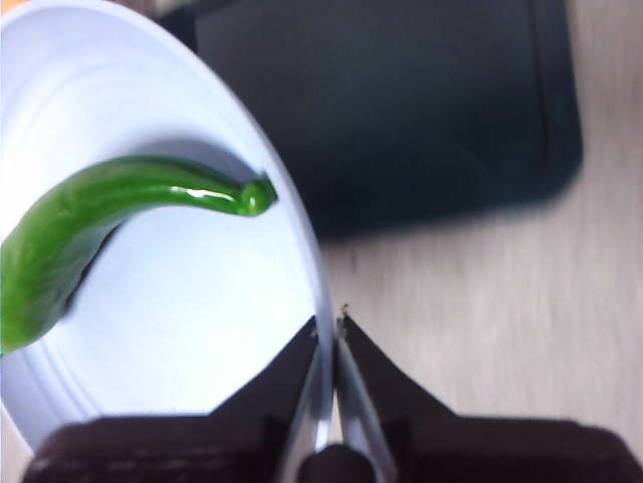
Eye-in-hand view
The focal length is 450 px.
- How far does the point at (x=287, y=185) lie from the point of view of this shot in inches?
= 5
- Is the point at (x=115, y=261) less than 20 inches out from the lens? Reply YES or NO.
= YES
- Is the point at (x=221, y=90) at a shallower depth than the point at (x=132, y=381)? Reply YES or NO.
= YES
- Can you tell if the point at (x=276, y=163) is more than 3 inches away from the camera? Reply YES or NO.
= YES
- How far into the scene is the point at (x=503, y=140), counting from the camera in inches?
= 8
